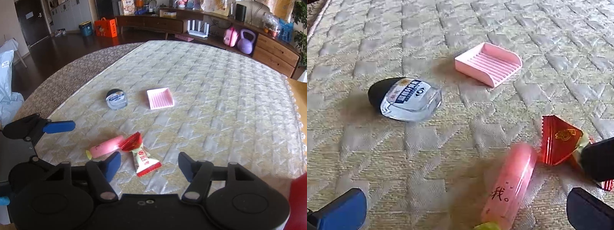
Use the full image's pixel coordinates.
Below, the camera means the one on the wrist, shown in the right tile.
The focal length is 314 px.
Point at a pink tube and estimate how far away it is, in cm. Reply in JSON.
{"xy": [509, 187], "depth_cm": 15.3}
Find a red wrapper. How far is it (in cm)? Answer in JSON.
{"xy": [558, 145], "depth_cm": 16.9}
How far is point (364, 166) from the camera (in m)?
0.182
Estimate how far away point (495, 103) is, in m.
0.229
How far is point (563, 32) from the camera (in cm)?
32.5
